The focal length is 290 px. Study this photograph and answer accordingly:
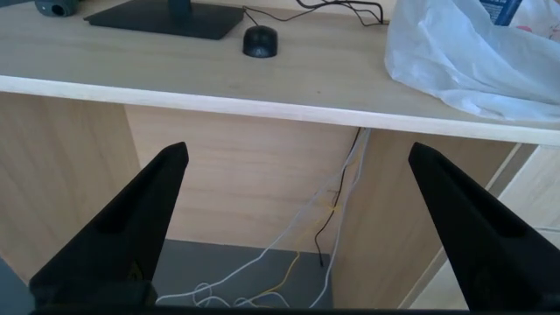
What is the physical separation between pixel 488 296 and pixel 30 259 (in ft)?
2.660

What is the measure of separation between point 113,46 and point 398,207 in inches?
23.19

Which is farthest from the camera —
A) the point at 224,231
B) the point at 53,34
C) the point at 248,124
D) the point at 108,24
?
the point at 224,231

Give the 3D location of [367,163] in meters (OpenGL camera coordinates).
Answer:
(0.253, 0.008, -0.808)

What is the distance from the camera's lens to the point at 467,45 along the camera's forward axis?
0.300 m

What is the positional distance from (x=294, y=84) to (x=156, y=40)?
0.233m

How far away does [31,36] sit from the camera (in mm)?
393

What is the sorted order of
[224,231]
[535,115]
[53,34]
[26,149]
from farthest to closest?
[224,231], [26,149], [53,34], [535,115]

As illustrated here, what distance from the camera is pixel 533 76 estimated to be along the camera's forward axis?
273mm

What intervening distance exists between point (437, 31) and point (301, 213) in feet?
2.690

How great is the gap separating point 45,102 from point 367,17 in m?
0.685

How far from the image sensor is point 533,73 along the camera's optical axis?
272mm

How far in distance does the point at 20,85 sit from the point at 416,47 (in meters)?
0.436

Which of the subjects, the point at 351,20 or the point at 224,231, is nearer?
the point at 351,20

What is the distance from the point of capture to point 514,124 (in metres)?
0.300

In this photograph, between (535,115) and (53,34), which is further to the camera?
(53,34)

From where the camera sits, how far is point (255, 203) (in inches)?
41.66

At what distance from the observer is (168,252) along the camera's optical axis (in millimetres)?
1188

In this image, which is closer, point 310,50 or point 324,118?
point 324,118

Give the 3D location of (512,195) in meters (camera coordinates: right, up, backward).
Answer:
(0.300, -0.037, -0.365)

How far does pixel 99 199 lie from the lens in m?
0.797

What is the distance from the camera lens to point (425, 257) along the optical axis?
501 millimetres

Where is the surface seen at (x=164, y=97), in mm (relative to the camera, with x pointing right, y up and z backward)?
(-117, 71, -294)
